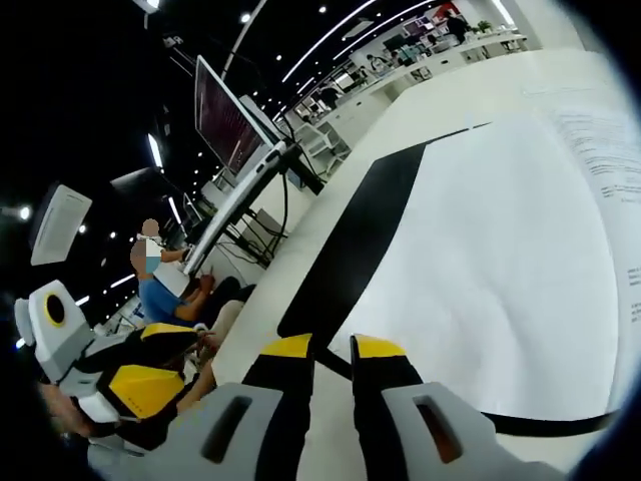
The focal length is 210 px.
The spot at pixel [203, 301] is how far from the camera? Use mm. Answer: roughly 1136 millimetres
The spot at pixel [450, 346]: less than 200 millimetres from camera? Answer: yes
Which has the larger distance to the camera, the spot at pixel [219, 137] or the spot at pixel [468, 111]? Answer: the spot at pixel [219, 137]
